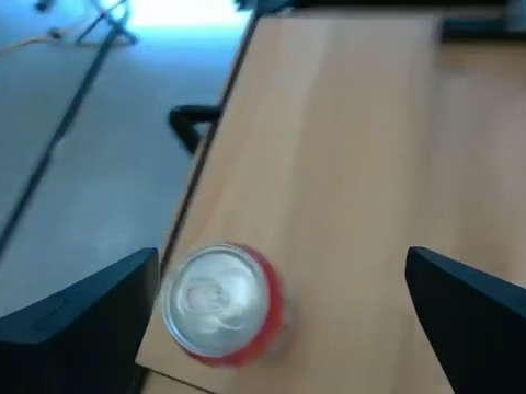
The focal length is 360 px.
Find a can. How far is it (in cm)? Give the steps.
Pixel: (224, 299)
Opposite edges: (163, 318), (284, 294)
Size in the image = sqrt((284 - 163)**2 + (318 - 294)**2) = 123 px
Actual size ~ 6.4 cm
Depth = focal length * actual size / size in the image = 360 * 6.4 / 123 = 18.7 cm
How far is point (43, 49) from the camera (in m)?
1.99
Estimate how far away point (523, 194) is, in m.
0.32
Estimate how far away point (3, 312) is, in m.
1.34
